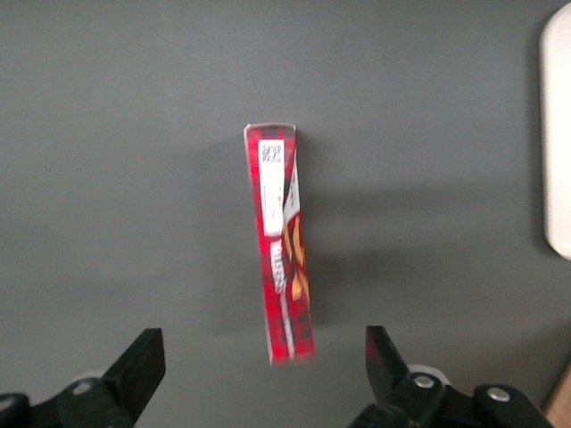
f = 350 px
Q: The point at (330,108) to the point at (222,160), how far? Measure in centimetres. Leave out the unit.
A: 12.6
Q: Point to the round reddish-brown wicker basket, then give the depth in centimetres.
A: no round reddish-brown wicker basket in this image
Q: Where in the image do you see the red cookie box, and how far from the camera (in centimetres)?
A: (284,245), 29.6cm
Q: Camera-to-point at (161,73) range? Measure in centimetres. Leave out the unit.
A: 35.0
